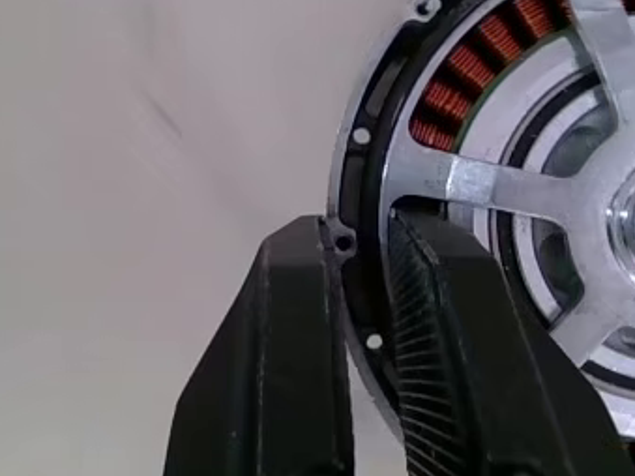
Question: Please determine how far apart the point at <454, 347> and the point at <388, 85> are. (in centimetres)
Answer: 4.8 cm

Question: What's the range from the camera to the point at <437, 147>, in centimetres?
Answer: 10.2 cm

Question: Work out how far the point at <388, 85> is from the camera's viewpoint. (in centimetres)
Answer: 10.4 cm

Question: Give the depth of the point at <454, 347> relative to the camera. (in centimetres)
Answer: 6.8 cm

Question: how far away is the point at <624, 358> from the camera in this shot
(in centimetres)
Answer: 9.9 cm

Question: Which is nearest the camera out of the point at <433, 130> and the point at <521, 319>?
Answer: The point at <521, 319>

